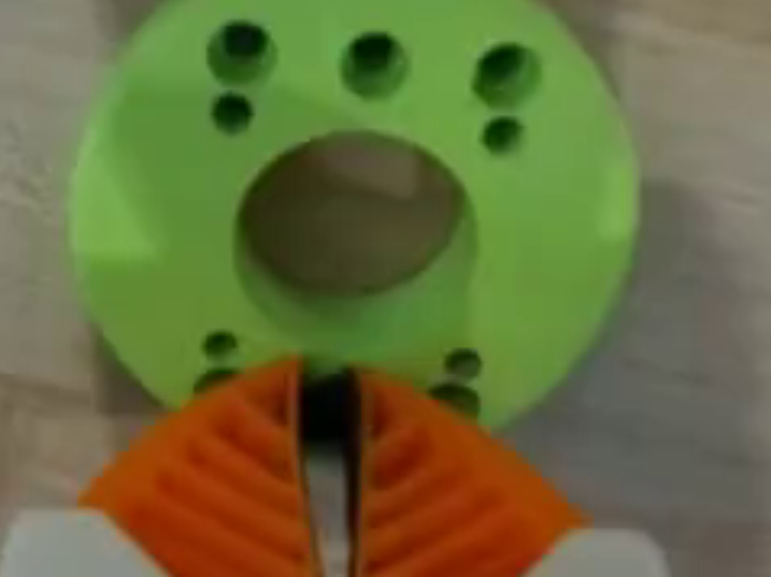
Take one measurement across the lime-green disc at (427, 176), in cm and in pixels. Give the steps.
Physical size ≈ 8.5 cm
Opposite edges: (80, 152), (637, 191)
Size in the image = sqrt((637 - 80)^2 + (191 - 152)^2) = 558 px
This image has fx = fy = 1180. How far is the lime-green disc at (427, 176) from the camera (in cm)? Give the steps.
Distance = focal length * physical size / size in the image = 1180 * 8.5 / 558 = 18.0 cm
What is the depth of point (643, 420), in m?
0.228
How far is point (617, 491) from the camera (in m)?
0.237
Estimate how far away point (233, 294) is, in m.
0.188
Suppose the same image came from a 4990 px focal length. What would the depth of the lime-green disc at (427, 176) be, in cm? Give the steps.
Distance = focal length * physical size / size in the image = 4990 * 8.5 / 558 = 76.0 cm
